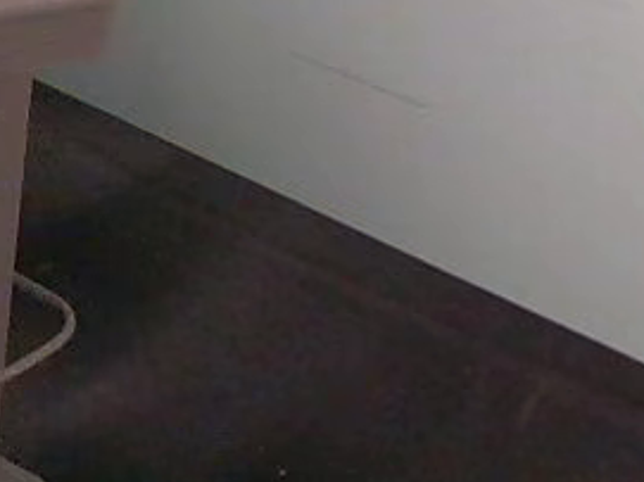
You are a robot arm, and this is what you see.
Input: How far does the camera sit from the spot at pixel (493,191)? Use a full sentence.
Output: The camera sees the spot at pixel (493,191) at a depth of 30 inches.
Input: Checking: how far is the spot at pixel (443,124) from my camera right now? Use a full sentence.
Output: Along the camera's viewing axis, the spot at pixel (443,124) is 29 inches out.
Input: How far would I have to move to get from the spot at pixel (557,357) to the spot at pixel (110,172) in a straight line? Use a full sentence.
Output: The 3D distance between the spot at pixel (557,357) and the spot at pixel (110,172) comes to 9 inches.
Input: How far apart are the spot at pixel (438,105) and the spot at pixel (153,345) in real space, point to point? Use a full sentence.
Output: distance from the spot at pixel (438,105) to the spot at pixel (153,345) is roughly 17 inches
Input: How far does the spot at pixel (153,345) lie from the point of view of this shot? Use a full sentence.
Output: The camera sees the spot at pixel (153,345) at a depth of 14 inches.
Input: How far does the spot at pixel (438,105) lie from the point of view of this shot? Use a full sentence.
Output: From where the picture was taken, the spot at pixel (438,105) is about 29 inches away.
